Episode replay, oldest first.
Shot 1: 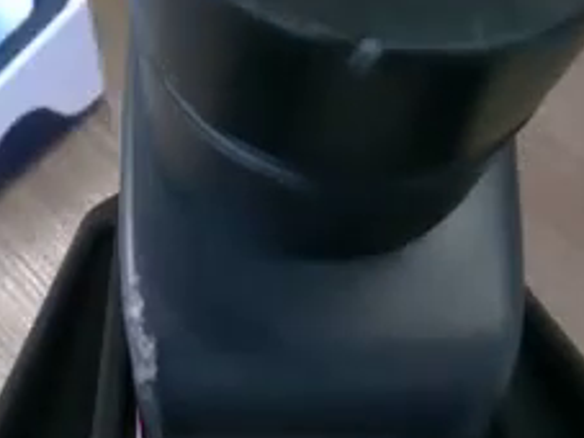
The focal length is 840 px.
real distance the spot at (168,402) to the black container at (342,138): 0.035 m
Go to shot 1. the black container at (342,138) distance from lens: 0.057 m
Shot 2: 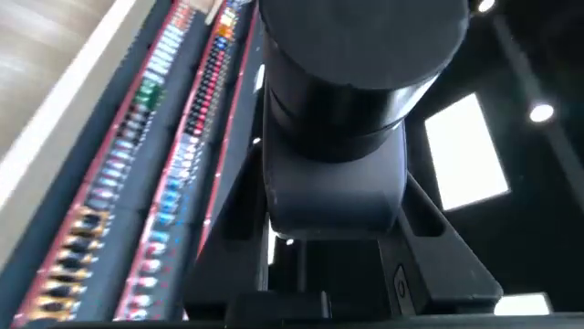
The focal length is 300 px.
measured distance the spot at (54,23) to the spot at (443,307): 0.867 m
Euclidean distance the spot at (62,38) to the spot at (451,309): 0.846 m
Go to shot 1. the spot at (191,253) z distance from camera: 0.078 m
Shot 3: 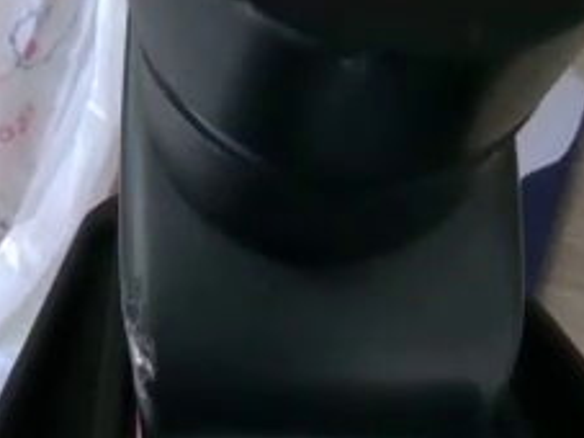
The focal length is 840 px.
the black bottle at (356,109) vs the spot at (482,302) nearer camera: the black bottle at (356,109)
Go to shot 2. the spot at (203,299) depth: 0.069 m
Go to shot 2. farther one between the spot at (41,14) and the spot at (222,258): the spot at (41,14)
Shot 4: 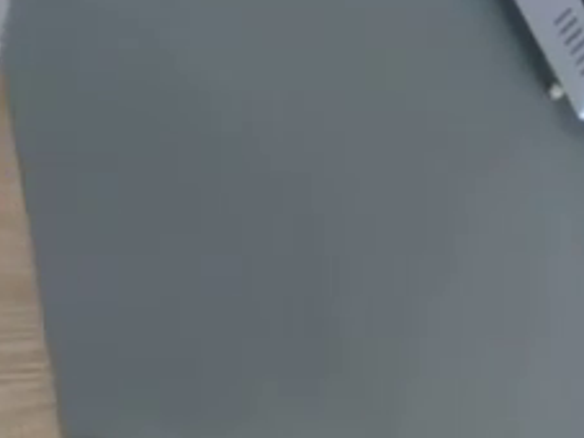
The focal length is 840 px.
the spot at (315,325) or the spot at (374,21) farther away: the spot at (374,21)
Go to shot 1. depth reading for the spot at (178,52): 0.057 m
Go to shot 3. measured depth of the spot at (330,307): 0.080 m
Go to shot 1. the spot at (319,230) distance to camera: 0.071 m
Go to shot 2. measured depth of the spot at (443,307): 0.068 m
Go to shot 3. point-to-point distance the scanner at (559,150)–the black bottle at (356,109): 0.222 m
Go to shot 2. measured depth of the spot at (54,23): 0.644 m
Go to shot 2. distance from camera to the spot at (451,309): 0.068 m
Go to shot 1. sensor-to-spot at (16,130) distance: 0.349 m
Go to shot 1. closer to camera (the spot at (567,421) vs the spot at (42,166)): the spot at (567,421)
